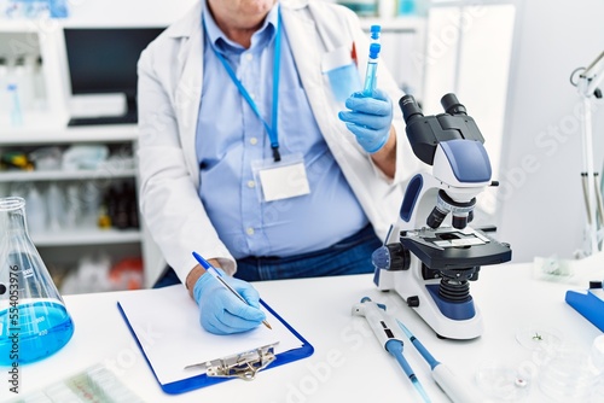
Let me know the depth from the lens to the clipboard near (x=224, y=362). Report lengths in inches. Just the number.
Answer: 42.4
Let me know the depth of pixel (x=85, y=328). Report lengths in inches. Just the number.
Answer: 45.9
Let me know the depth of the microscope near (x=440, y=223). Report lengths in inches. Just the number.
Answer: 44.9
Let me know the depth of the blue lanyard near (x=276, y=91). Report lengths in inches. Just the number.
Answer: 57.8
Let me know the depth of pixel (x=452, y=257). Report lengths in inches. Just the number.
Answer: 41.7
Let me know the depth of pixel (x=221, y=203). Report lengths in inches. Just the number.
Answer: 57.3
